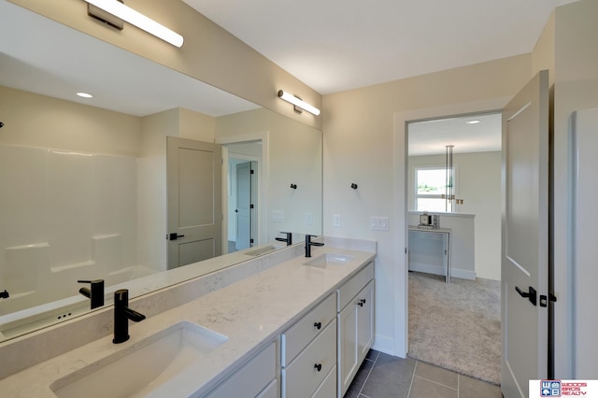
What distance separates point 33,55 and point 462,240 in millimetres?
5100

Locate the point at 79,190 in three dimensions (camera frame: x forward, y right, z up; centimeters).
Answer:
(101, -86, 3)

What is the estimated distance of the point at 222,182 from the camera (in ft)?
5.45

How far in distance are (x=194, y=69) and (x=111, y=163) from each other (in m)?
0.68

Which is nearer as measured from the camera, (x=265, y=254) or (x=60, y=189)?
(x=60, y=189)

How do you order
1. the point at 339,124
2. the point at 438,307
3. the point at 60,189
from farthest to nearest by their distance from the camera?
the point at 438,307 → the point at 339,124 → the point at 60,189

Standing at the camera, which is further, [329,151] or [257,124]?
[329,151]

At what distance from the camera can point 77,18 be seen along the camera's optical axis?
0.97 metres

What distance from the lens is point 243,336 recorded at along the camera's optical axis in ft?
3.26

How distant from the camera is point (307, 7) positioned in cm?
139

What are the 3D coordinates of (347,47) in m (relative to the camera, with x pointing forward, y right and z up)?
(1.76, 0.33, 1.04)

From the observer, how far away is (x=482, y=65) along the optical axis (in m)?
1.93

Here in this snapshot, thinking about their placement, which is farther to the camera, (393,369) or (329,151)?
(329,151)

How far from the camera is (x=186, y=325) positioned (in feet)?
3.63

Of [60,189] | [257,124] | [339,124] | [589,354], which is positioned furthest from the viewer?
[339,124]

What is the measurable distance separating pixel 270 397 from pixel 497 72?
2484mm

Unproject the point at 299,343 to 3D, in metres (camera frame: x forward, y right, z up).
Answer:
(1.22, 0.00, -0.69)

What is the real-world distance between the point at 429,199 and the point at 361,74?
5897 millimetres

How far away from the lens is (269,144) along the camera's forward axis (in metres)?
2.06

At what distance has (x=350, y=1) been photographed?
1335 mm

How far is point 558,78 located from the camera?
135cm

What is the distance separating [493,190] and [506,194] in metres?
5.61

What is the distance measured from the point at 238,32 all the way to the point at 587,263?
2.21m
